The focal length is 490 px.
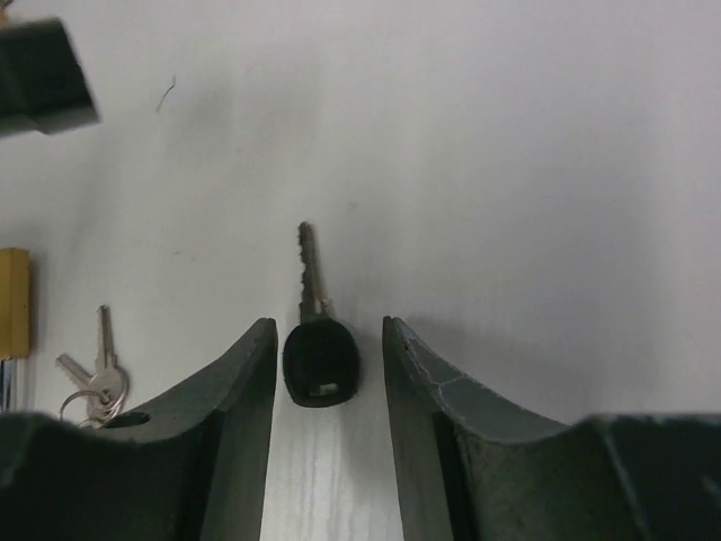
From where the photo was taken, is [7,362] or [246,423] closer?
[246,423]

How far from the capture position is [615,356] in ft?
0.441

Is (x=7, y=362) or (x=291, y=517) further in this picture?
(x=7, y=362)

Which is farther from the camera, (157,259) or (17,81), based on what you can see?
(157,259)

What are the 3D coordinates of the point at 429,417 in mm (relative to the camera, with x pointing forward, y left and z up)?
(77, -11, -23)

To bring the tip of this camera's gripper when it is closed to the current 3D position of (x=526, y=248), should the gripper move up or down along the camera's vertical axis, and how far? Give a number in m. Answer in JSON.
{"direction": "up", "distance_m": 0.024}

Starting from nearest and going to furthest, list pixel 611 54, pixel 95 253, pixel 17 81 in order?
pixel 17 81 → pixel 611 54 → pixel 95 253

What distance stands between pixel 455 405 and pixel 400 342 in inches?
1.49

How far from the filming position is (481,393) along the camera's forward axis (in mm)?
90

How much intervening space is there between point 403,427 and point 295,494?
0.252 ft

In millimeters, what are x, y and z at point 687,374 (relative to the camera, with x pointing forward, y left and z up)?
(128, -84, -27)

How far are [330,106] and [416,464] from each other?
13.2 centimetres

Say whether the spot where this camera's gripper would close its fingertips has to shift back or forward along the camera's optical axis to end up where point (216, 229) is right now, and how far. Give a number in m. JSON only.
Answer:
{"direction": "forward", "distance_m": 0.038}

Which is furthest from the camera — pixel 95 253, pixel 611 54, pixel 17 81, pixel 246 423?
pixel 95 253

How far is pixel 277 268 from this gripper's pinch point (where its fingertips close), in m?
0.038

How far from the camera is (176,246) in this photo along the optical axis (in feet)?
0.635

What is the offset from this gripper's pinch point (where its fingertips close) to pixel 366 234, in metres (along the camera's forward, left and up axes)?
(0.016, -0.011, 0.029)

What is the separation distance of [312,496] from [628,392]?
0.100m

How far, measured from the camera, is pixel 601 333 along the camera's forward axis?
13.7 cm

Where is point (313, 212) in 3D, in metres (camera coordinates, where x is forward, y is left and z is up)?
(0.173, 0.017, 0.021)

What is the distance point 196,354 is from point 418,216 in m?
0.098

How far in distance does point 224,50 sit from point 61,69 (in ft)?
0.310

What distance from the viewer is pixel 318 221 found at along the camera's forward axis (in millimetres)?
172

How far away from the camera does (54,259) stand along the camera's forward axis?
0.218m

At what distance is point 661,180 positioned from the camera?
0.137m

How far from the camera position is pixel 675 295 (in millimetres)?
132

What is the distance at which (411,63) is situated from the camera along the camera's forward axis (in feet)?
0.554
